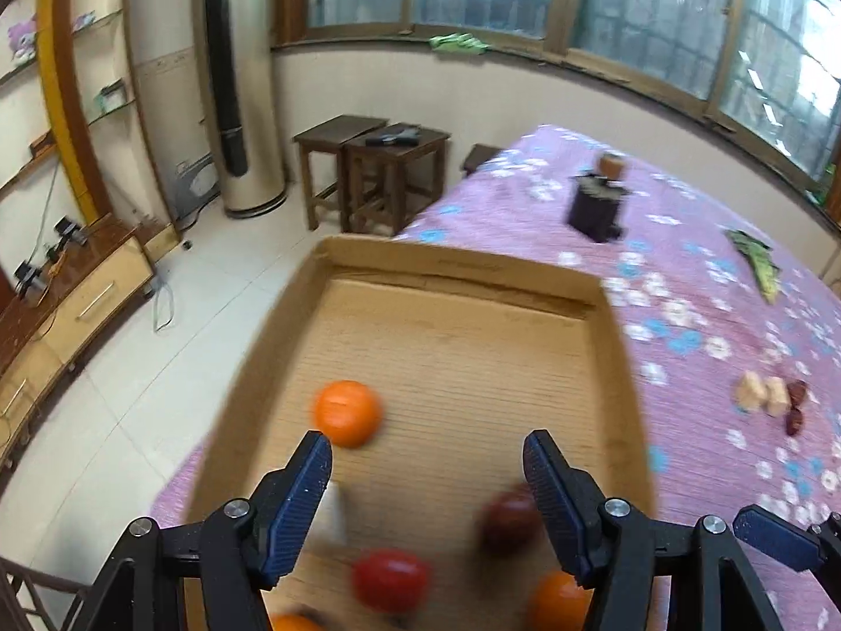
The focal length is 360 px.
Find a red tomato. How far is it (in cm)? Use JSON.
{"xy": [391, 580], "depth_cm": 11.6}
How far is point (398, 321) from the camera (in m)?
0.234
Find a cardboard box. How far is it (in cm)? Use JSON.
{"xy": [478, 351], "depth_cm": 22.4}
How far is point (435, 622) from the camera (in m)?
0.125
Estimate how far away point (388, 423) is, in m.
0.188
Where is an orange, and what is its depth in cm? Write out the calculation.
Position in the image: (345, 412)
Edge pixels: (323, 387), (371, 436)
Span in the image = sqrt((371 - 323)^2 + (436 - 387)^2) = 69 px
Physical span: about 3.3 cm
Distance from the camera = focal length * physical span / span in the image = 360 * 3.3 / 69 = 17.2 cm
